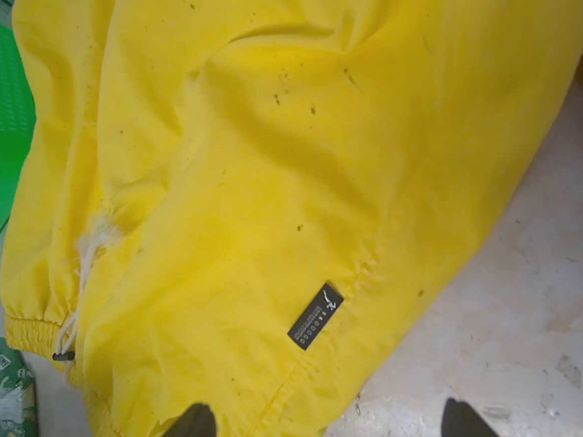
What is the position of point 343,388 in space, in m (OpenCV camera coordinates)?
(0.029, 0.085, 0.181)

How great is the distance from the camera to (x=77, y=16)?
0.326 meters

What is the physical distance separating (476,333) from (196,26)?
22.5cm

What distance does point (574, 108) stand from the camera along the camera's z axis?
0.115m

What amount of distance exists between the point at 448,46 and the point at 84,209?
1.117 feet

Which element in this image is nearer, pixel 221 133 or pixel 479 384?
pixel 479 384

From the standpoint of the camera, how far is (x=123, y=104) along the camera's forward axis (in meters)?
0.262

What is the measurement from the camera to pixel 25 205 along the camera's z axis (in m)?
0.400

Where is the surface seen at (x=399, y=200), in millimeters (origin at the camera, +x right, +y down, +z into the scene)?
(49, -7, 146)

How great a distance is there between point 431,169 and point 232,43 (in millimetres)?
128

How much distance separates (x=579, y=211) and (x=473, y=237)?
3.9cm

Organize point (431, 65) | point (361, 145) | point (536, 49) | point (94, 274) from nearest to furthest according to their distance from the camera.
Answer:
1. point (536, 49)
2. point (431, 65)
3. point (361, 145)
4. point (94, 274)

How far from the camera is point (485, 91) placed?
0.390ft

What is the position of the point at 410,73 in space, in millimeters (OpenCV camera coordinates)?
(52, -59, 139)

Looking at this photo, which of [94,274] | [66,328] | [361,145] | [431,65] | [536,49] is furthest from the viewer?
[66,328]

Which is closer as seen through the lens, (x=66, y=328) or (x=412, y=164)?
(x=412, y=164)

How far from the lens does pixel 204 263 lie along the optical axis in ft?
0.766

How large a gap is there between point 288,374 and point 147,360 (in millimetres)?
142

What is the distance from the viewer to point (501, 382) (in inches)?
5.44

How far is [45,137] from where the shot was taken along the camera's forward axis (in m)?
0.375

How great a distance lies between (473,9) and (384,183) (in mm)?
72

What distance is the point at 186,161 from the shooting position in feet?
0.760

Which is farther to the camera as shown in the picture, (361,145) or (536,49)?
(361,145)
